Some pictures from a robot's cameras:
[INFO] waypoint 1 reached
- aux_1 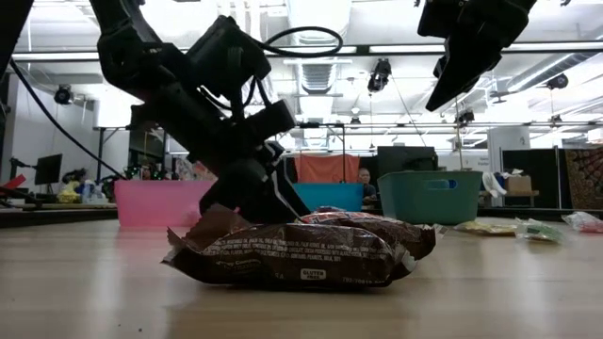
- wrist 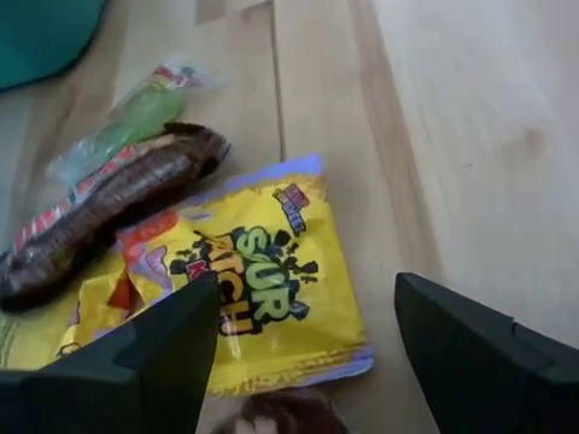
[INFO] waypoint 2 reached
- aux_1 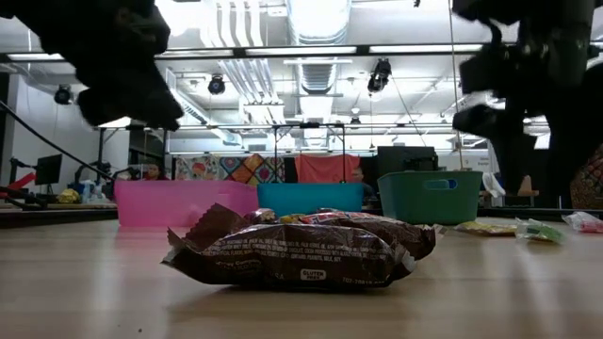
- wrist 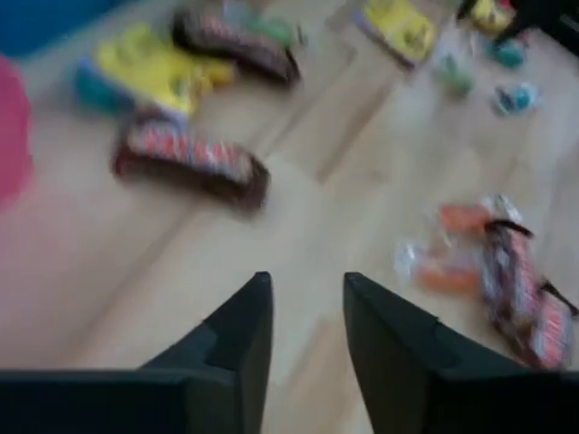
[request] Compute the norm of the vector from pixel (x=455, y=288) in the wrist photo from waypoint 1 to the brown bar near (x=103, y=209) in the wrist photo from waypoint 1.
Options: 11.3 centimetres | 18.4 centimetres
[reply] 11.3 centimetres
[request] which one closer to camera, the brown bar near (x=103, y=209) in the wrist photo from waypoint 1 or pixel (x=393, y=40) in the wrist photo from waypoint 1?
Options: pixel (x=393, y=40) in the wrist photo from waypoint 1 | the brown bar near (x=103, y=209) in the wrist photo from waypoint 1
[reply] the brown bar near (x=103, y=209) in the wrist photo from waypoint 1
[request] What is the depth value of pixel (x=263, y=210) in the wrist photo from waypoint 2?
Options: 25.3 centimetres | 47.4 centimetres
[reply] 25.3 centimetres
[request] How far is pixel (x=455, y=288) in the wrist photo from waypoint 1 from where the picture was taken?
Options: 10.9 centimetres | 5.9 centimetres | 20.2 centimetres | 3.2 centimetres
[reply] 10.9 centimetres
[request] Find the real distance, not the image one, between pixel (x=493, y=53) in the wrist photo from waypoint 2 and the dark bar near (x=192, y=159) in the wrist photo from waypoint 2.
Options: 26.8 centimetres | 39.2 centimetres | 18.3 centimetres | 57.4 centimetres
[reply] 39.2 centimetres
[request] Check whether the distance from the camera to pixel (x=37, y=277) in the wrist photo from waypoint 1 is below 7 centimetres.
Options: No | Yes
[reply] No
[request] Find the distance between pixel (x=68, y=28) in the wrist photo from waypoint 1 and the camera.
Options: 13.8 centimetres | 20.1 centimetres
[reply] 20.1 centimetres
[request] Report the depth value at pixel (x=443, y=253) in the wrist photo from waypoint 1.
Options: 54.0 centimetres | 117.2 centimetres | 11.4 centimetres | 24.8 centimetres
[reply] 11.4 centimetres
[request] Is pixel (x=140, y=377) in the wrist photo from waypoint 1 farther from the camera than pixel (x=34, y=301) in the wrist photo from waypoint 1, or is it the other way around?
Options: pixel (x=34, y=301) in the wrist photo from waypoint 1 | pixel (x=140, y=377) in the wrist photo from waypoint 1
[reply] pixel (x=34, y=301) in the wrist photo from waypoint 1
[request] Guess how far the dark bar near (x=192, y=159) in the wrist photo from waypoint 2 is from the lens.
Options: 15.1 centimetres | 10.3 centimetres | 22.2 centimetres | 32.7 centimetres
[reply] 22.2 centimetres
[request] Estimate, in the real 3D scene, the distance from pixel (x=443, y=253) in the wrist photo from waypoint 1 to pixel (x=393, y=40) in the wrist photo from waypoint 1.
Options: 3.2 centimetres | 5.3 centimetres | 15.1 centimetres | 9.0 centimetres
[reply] 9.0 centimetres
